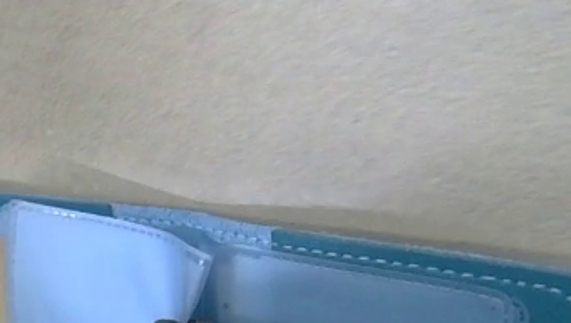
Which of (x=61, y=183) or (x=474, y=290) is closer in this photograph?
(x=474, y=290)

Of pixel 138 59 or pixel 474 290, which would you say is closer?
pixel 474 290

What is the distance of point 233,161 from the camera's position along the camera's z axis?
0.15 meters

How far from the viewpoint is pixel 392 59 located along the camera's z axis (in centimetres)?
13.3

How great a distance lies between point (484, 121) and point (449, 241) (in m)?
0.02

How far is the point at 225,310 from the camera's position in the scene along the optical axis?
152 mm

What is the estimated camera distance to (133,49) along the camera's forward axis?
0.510ft

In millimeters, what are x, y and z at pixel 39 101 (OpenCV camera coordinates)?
(-58, -14, 169)

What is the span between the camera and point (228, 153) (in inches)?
5.88

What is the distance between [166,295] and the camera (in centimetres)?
15.6

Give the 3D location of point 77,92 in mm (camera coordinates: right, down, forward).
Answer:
(-47, -15, 164)

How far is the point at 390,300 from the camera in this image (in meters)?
0.14

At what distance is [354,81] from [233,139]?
2.7 centimetres

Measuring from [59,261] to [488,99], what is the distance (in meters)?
0.10

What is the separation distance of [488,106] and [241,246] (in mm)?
54

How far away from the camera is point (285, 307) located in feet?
0.48

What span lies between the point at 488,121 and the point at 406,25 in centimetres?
2.1

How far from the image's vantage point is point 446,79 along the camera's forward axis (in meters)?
0.13

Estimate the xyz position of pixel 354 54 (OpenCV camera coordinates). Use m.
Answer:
(0.012, -0.019, 0.135)
